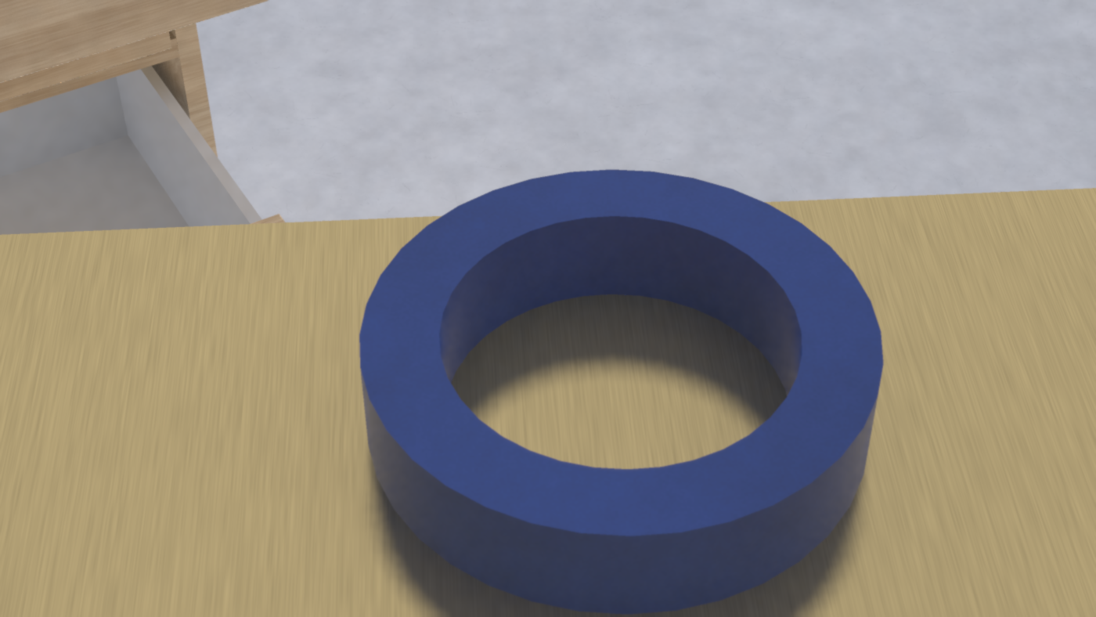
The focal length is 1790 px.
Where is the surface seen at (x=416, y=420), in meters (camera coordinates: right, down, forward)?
(-0.026, 0.022, 0.358)

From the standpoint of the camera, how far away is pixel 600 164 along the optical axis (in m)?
1.851

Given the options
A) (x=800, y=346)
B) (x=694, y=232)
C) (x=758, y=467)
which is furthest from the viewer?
(x=694, y=232)

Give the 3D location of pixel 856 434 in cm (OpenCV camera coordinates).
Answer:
(6.1, 2.5, 35.5)

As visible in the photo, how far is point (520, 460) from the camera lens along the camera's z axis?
1.148ft

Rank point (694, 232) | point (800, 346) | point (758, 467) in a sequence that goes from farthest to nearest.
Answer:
point (694, 232) > point (800, 346) > point (758, 467)

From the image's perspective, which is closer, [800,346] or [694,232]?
[800,346]

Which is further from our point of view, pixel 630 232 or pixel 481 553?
pixel 630 232

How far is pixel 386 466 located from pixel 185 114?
2.891 feet

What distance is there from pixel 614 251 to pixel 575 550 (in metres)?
0.092

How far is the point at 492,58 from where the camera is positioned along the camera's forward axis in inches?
78.27

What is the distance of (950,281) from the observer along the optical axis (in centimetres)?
42.3

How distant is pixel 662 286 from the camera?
1.365 feet

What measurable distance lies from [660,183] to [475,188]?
1.418 metres

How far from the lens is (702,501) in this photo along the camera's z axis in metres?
0.342

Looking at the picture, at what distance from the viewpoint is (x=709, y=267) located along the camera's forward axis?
0.405 m

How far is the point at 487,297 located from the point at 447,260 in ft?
0.050

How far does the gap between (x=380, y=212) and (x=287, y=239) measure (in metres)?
1.367

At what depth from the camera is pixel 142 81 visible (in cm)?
125.4

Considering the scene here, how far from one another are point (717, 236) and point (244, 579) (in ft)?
0.417

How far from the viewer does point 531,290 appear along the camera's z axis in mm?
412

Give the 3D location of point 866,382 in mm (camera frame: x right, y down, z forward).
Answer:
(65, 15, 365)
